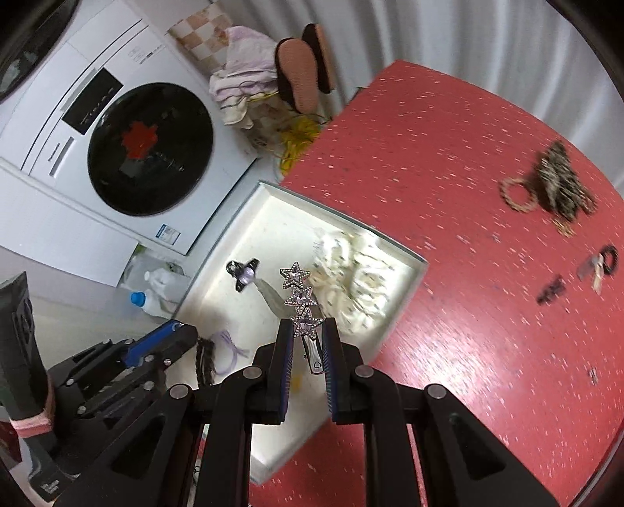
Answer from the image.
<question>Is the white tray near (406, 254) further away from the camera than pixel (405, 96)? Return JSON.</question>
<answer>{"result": false}</answer>
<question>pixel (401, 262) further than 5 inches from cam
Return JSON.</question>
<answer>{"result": true}</answer>
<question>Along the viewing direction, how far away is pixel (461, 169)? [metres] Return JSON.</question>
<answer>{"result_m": 0.238}</answer>
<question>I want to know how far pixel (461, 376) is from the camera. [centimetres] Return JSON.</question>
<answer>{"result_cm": 18.4}</answer>
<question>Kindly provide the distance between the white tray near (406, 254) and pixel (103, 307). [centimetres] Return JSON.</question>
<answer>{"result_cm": 96.1}</answer>
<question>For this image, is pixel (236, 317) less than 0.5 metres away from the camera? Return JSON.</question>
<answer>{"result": true}</answer>
